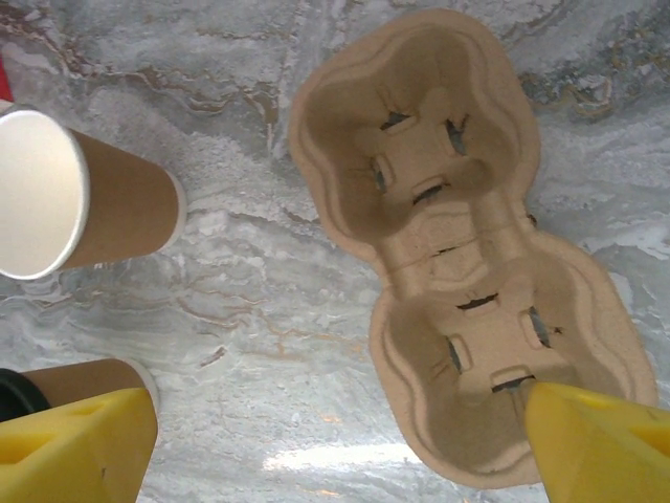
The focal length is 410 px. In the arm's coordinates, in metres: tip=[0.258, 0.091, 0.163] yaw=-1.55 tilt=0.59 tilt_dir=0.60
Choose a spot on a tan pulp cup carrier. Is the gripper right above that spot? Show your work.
Tan pulp cup carrier: pixel (415, 136)
Where the gripper would land: (423, 328)
Gap right in the picture ≈ -0.003 m
Gap up in the picture ≈ 0.104 m
Picture right, in the arm's axes = (cos(yaw), sin(yaw)) = (cos(-1.55), sin(-1.55)) = (0.021, -1.000)
Picture up, in the arm's axes = (-sin(yaw), cos(yaw)) = (1.000, 0.021)
Move = gap right × picture right + gap up × picture up = -0.003 × (0.021, -1.000) + 0.104 × (1.000, 0.021) = (0.104, 0.005) m
New position = tip + move = (0.258, 0.091) + (0.104, 0.005) = (0.362, 0.096) m
Distance to move = √(0.104² + 0.005²) = 0.104 m
Lined up (within 0.02 m)? 0.104 ≥ 0.02, so no
